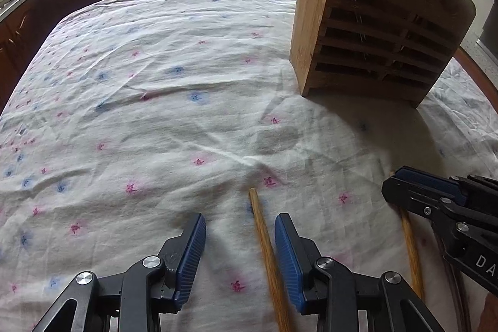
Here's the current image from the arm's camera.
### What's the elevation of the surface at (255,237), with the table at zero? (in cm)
0.0 cm

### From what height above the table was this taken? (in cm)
12.5 cm

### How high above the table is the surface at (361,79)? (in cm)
2.1 cm

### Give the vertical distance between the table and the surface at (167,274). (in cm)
4.0 cm

